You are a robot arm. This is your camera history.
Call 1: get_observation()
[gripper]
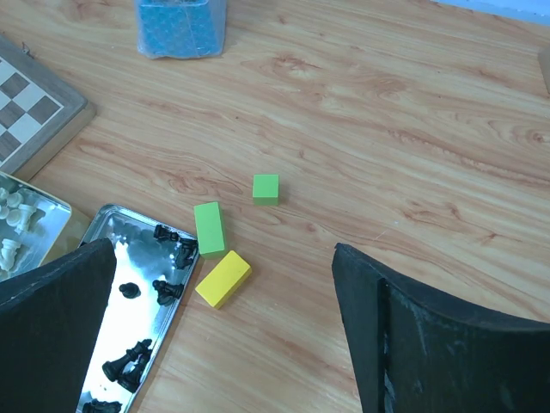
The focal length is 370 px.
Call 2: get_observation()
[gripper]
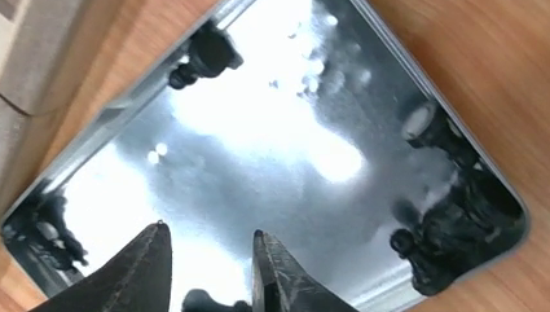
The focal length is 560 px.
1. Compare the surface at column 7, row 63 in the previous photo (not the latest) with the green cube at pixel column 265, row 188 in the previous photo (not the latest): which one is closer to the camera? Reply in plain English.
The green cube at pixel column 265, row 188 in the previous photo (not the latest) is closest.
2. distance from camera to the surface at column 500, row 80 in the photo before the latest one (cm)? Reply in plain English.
Close to 43.3 cm.
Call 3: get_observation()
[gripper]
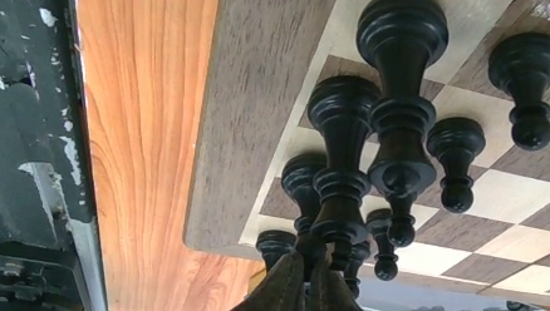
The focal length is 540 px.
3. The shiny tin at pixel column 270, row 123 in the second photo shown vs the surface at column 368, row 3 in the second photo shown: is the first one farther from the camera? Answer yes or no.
Yes.
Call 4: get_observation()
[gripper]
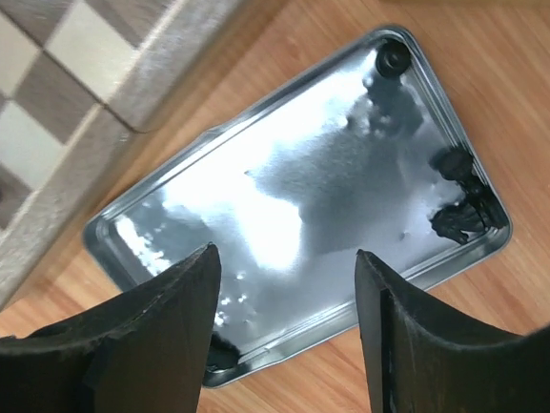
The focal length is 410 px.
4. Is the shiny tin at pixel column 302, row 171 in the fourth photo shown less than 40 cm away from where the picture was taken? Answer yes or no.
Yes.
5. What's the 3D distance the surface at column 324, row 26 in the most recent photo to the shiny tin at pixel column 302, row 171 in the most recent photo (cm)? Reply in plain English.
Estimated: 6.7 cm.
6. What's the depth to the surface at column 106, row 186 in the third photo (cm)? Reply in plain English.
About 25.4 cm from the camera.
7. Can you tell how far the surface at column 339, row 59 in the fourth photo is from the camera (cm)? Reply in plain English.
Approximately 18.1 cm.
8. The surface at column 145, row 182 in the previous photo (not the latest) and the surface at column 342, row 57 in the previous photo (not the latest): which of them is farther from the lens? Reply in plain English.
I think the surface at column 145, row 182 in the previous photo (not the latest).
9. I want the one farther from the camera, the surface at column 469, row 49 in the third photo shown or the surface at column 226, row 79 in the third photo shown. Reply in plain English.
the surface at column 226, row 79 in the third photo shown
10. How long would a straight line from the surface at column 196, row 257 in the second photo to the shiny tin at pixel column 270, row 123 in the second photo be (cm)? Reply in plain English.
Roughly 6.9 cm in a straight line.
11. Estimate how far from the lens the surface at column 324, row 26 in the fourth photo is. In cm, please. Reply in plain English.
Approximately 18.2 cm.
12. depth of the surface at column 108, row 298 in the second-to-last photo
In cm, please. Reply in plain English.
It's 42.4 cm away.
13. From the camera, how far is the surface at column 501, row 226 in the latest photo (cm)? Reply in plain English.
About 18.4 cm.
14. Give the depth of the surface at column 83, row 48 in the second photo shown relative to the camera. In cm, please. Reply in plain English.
The camera is 19.8 cm from the surface at column 83, row 48 in the second photo shown.
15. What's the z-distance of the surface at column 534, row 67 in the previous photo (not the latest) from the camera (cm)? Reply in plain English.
11.0 cm, roughly.
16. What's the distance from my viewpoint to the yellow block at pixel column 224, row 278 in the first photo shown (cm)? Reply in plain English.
Somewhere near 33.3 cm.
